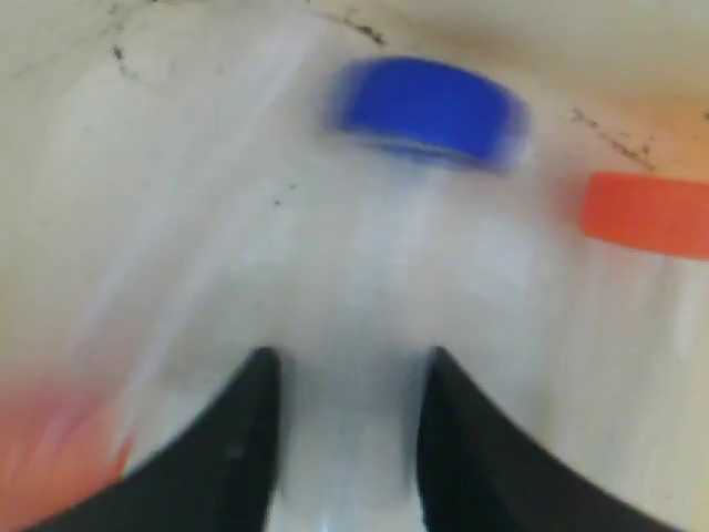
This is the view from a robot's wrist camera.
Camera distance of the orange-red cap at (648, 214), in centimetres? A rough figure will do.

About 11 cm

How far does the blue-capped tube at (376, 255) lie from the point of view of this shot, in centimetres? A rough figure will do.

About 12 cm

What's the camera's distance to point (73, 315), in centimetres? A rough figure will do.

About 12 cm

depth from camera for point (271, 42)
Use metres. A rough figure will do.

About 0.12 m

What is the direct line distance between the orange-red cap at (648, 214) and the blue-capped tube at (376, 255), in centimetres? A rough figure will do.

About 5 cm

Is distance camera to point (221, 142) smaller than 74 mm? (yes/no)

No

